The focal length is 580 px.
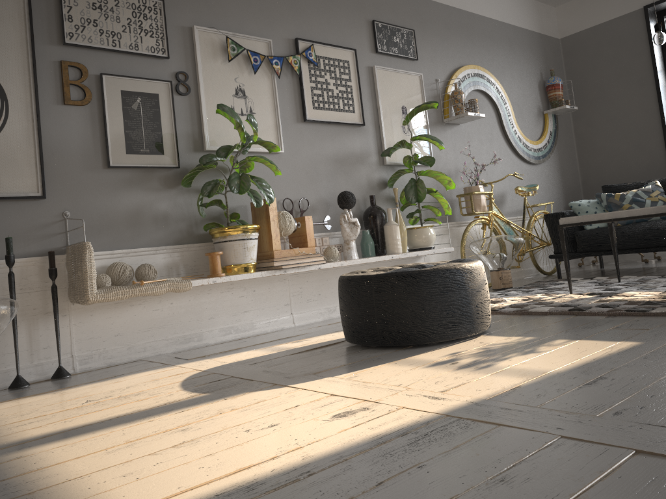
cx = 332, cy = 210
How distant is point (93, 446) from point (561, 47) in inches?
260

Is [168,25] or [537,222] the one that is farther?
[537,222]

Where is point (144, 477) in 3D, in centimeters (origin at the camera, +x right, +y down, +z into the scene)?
(-42, 60, 129)

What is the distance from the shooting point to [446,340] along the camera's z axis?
2502mm

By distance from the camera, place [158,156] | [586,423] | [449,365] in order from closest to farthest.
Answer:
[586,423] < [449,365] < [158,156]

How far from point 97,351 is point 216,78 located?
177 centimetres

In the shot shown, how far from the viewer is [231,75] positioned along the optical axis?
146 inches

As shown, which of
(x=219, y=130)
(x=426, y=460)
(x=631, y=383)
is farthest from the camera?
(x=219, y=130)

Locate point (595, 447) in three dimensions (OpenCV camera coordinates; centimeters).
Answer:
(54, 49, 117)

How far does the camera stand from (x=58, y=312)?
290 centimetres

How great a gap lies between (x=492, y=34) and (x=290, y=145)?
9.70ft

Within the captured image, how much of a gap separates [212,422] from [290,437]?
13.2 inches

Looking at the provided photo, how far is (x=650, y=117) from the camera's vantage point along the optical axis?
5.98 m

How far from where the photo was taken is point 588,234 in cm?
481

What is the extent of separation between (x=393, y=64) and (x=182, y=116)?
2.02 meters

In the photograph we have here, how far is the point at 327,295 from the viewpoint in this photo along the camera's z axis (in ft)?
13.2

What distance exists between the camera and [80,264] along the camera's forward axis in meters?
2.73

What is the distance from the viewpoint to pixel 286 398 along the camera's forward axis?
6.13ft

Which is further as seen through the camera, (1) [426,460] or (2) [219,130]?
(2) [219,130]

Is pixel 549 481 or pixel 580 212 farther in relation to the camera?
pixel 580 212

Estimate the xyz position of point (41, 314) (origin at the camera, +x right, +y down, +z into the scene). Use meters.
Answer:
(-1.44, 0.52, 2.84)

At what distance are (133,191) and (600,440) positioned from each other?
2689 millimetres

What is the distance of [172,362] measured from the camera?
2841mm
